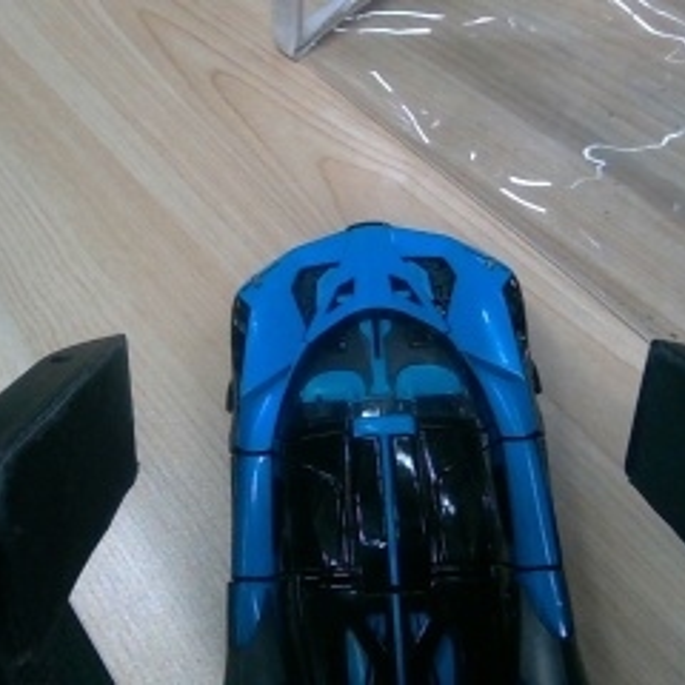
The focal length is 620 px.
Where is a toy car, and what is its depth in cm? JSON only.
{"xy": [398, 586], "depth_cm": 10.8}
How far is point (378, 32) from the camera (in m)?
0.22
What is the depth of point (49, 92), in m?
0.23
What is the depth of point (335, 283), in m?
0.15
